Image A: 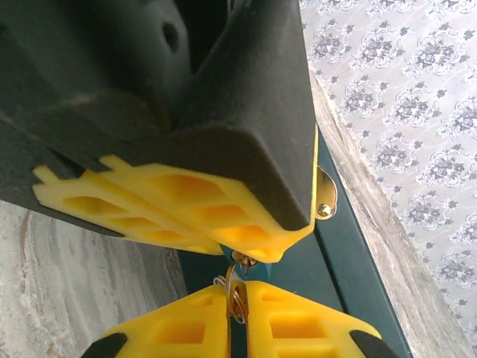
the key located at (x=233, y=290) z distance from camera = 8 cm
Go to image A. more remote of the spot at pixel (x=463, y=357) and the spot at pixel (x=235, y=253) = The spot at pixel (x=463, y=357)
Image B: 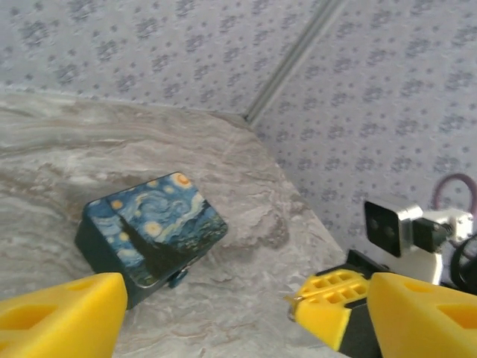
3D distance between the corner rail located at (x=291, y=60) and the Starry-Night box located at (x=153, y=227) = 67 cm
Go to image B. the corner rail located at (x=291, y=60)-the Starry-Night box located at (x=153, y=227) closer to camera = The Starry-Night box
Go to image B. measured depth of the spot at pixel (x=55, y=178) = 43 cm
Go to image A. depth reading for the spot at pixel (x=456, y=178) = 52 cm
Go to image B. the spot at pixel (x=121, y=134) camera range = 57 cm
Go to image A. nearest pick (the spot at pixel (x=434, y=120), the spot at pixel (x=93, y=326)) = The spot at pixel (x=93, y=326)
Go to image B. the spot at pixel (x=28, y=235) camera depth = 36 cm
